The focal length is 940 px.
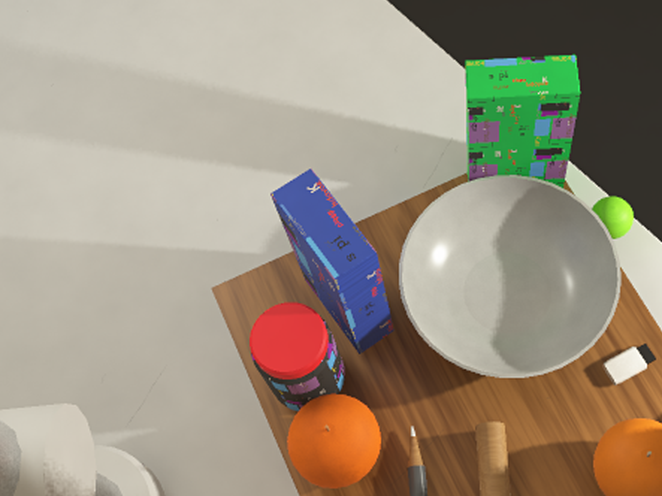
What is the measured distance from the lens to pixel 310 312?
2.497ft

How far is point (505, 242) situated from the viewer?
0.872 m

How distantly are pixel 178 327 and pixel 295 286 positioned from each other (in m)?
0.112

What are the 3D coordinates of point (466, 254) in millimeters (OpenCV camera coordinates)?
(126, 6, 872)

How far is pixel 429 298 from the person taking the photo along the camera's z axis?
0.844 metres

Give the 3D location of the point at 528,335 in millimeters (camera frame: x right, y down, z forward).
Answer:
(176, 78, 831)

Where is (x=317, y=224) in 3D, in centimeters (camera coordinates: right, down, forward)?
(-1.0, -1.7, 72.0)

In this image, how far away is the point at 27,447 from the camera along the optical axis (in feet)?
2.013

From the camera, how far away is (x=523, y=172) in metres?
0.851

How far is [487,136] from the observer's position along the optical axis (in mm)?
797

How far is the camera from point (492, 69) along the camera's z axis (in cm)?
75.5

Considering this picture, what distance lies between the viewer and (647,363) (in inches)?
31.61

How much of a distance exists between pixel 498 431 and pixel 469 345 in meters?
0.083

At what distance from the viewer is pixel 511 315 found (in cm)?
84.1
